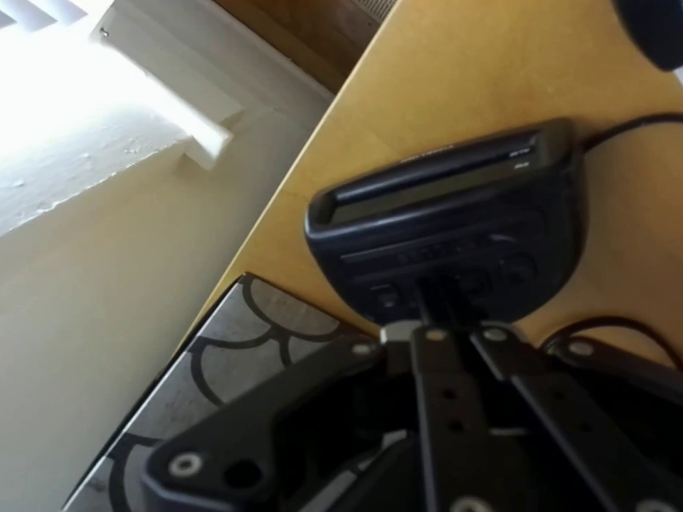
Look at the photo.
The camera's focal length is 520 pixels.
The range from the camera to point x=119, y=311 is 40.8 cm.
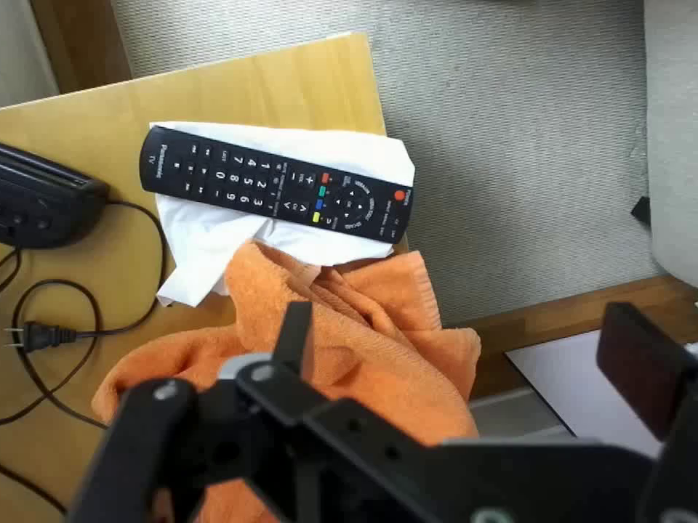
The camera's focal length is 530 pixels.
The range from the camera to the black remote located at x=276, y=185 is 41.4 cm.
